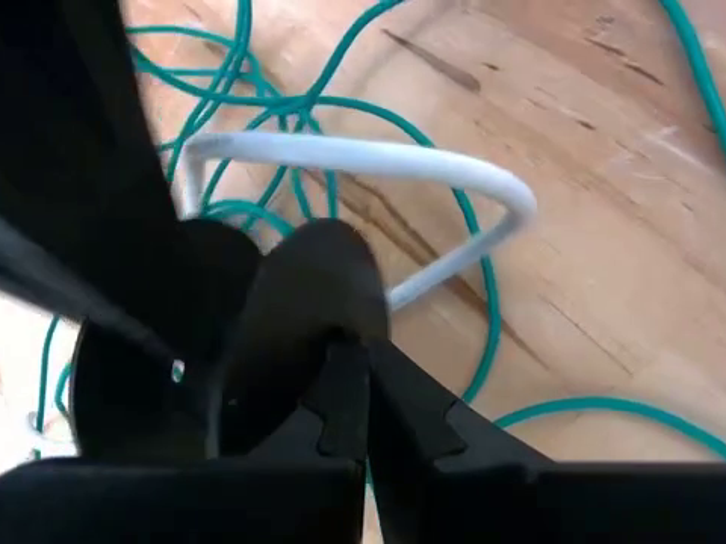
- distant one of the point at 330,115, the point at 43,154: point at 330,115
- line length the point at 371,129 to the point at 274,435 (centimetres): 8
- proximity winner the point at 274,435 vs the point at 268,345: point at 274,435
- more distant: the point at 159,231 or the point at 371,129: point at 371,129
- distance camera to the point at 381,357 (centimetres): 9
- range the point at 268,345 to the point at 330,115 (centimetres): 7
